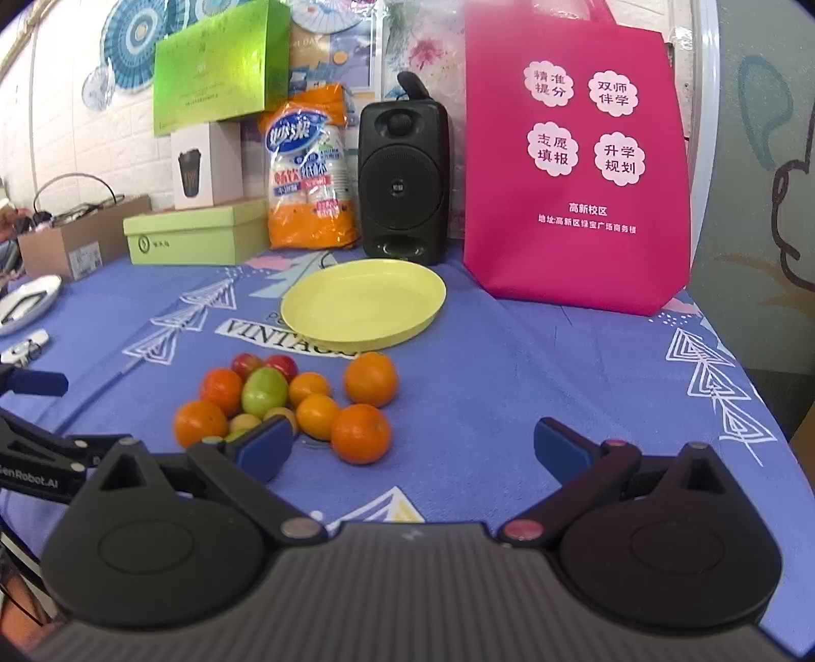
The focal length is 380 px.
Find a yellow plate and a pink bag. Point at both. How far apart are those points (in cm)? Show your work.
Yellow plate: pixel (363, 304), depth ≈ 43.8 cm
Pink bag: pixel (578, 210), depth ≈ 41.2 cm
Difference across the image ≈ 28.3 cm
Depth difference = 43.8 - 41.2 = 2.6 cm
Straight-line distance = √(difference across the image² + depth difference²) = √(28.3² + 2.6²) = 28.4 cm
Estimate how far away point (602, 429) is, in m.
0.26
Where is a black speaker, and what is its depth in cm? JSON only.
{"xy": [403, 136], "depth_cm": 46.1}
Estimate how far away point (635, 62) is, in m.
0.35
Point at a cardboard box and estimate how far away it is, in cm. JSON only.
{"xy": [222, 67], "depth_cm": 46.4}
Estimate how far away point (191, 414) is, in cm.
23.7
